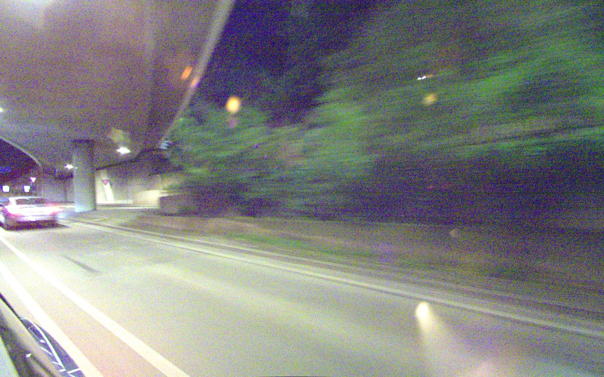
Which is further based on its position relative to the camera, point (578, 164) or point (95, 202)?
point (95, 202)

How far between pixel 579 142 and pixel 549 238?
137 cm

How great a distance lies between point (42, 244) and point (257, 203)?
6873mm

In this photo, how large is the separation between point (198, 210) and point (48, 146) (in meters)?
17.5

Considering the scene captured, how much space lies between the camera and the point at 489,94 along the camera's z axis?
3.95m

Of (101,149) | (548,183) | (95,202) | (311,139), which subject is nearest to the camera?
(548,183)

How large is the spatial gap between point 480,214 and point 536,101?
74.2 inches

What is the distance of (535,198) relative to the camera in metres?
5.16

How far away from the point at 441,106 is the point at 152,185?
35252 mm

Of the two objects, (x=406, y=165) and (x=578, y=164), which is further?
(x=406, y=165)

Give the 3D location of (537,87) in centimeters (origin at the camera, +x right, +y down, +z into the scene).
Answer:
(329, -134, 431)

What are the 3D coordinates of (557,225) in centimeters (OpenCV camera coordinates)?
(395, 56, 476)

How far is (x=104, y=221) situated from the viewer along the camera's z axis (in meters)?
16.1

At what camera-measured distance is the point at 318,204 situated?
304 inches

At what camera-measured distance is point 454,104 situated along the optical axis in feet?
17.7

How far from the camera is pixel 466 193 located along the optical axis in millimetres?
5828

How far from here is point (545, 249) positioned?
458cm

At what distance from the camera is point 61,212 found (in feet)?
43.3

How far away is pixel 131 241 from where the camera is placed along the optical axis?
1023cm

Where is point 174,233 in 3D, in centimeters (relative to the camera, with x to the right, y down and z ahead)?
(-428, 156, 1095)

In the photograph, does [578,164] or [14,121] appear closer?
[578,164]

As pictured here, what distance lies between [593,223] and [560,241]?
58cm

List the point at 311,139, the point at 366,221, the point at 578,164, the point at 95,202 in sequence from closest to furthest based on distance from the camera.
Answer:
1. the point at 578,164
2. the point at 366,221
3. the point at 311,139
4. the point at 95,202
